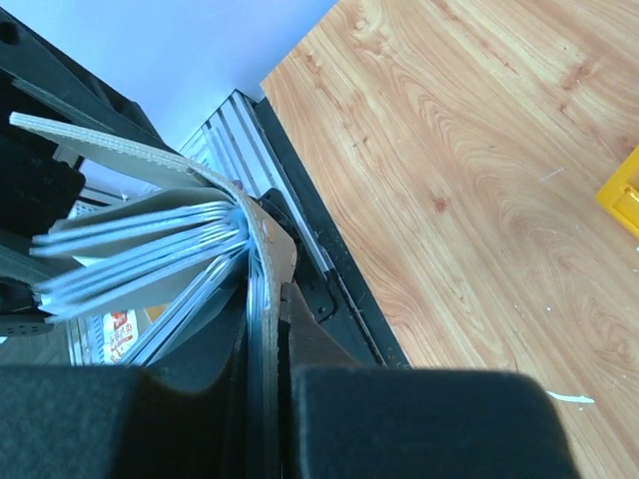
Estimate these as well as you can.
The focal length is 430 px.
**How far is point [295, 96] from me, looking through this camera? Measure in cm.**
61.3 cm.

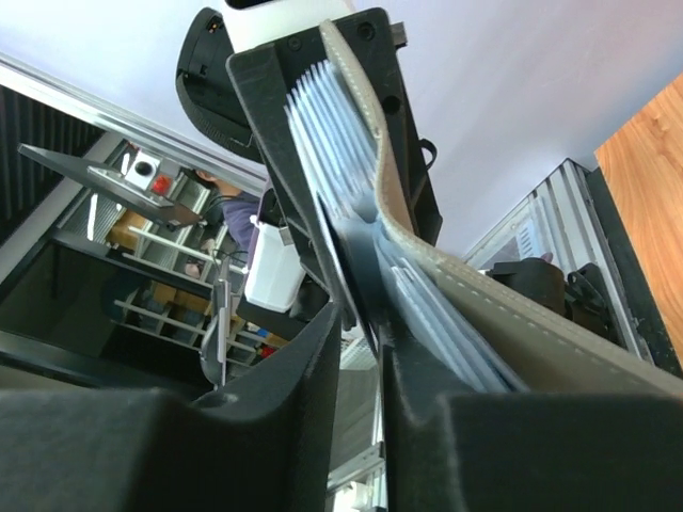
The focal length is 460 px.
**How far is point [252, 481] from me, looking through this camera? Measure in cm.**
5.6 cm.

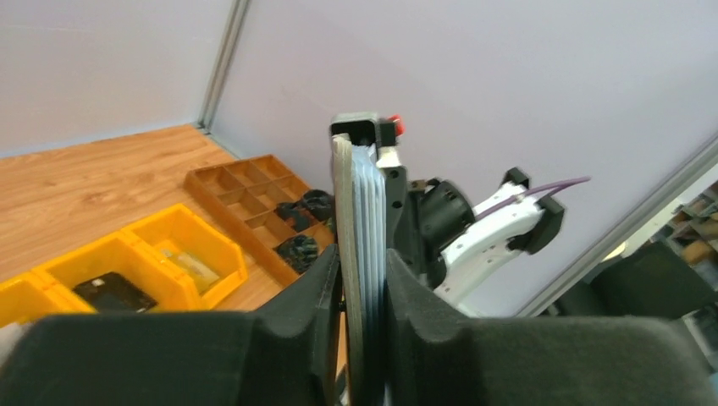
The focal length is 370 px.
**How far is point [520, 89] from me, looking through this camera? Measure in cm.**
75.1 cm.

